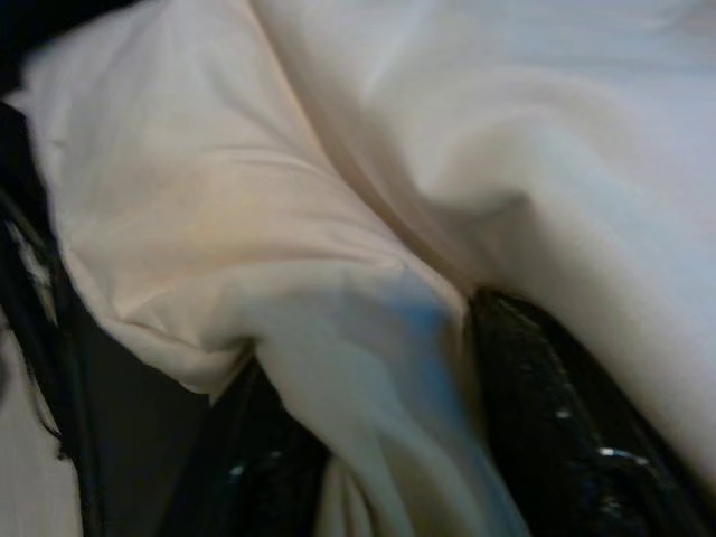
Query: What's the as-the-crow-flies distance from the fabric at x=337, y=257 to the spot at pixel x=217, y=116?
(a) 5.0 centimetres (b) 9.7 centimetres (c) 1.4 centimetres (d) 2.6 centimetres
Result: (a) 5.0 centimetres
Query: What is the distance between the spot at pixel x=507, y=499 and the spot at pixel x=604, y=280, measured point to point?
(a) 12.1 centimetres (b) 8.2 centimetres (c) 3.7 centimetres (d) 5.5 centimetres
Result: (c) 3.7 centimetres
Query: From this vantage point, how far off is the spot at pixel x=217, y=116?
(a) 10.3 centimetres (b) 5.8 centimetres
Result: (a) 10.3 centimetres
